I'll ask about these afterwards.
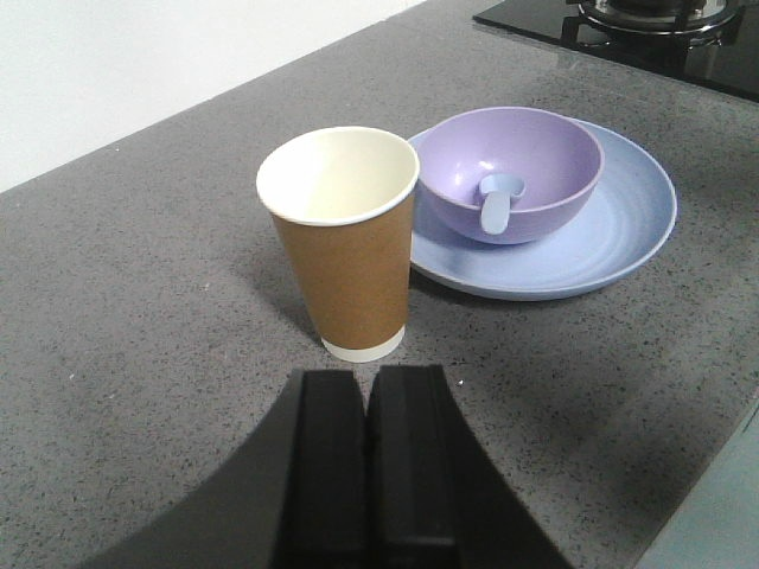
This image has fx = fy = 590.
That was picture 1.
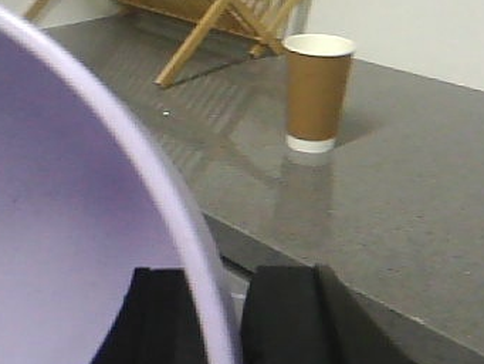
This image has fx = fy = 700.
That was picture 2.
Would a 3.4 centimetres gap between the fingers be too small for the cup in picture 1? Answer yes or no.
Yes.
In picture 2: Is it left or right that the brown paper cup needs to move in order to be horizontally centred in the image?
Left.
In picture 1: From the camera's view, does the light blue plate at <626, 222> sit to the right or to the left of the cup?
Right.
